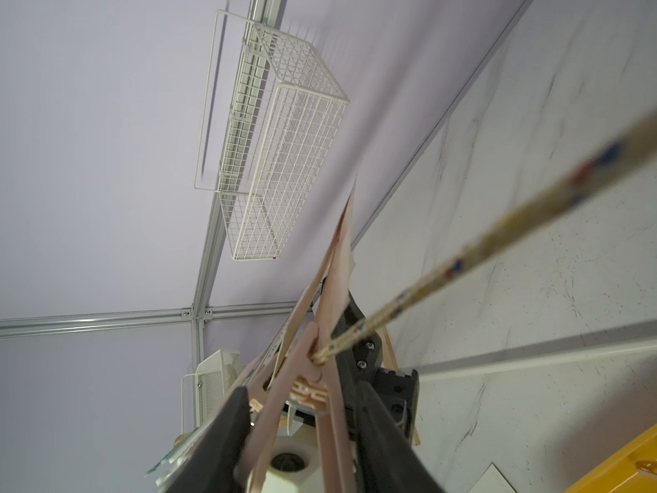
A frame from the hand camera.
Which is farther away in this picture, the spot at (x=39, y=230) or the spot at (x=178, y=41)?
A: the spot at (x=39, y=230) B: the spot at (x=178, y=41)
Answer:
A: the spot at (x=39, y=230)
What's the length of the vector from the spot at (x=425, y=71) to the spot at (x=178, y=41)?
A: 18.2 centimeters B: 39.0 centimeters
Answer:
B: 39.0 centimeters
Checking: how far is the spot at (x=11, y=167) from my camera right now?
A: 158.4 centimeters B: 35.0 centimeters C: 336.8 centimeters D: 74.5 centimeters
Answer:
B: 35.0 centimeters
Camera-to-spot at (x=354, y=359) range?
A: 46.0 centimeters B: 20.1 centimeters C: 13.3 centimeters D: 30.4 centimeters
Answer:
B: 20.1 centimeters
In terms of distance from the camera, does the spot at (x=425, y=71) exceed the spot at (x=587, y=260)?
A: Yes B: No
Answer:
A: Yes
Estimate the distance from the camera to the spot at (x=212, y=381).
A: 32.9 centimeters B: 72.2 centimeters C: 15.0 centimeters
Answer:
B: 72.2 centimeters
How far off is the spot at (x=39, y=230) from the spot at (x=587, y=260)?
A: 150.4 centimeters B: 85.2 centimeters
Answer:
B: 85.2 centimeters
